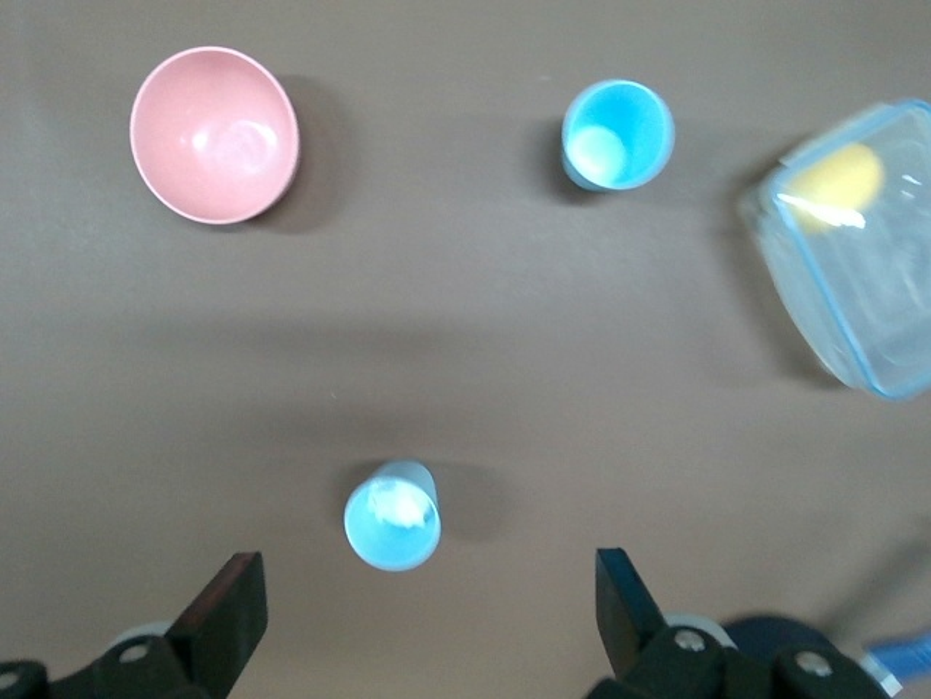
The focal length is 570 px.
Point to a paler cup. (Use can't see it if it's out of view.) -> (393, 517)
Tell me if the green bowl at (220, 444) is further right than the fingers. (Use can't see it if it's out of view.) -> can't see it
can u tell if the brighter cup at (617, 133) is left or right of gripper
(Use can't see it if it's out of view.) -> Right
